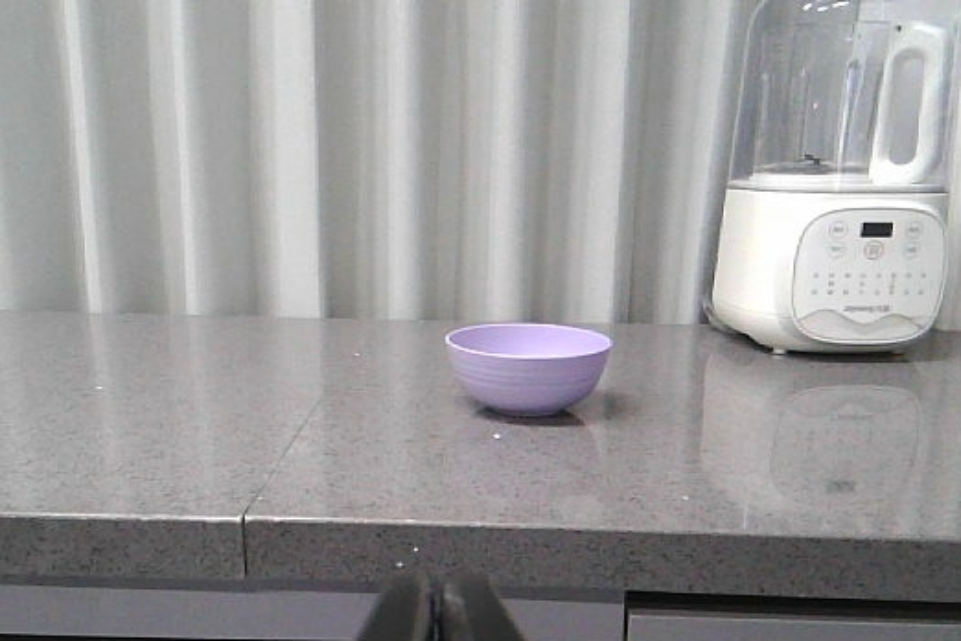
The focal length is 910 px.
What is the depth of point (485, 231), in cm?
112.9
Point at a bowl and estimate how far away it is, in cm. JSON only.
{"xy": [527, 369], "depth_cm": 68.5}
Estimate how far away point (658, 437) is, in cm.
68.9
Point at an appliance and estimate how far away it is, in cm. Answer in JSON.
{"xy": [834, 212], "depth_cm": 88.4}
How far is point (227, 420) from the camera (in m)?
0.722
